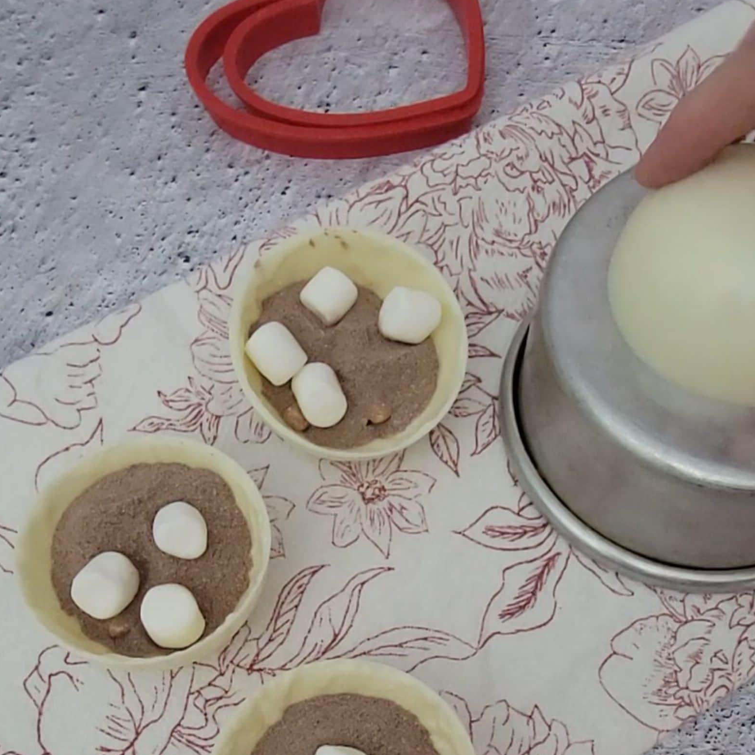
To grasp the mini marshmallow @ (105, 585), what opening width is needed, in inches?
0.5 in
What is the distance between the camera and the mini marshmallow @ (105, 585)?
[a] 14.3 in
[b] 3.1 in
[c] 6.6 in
a
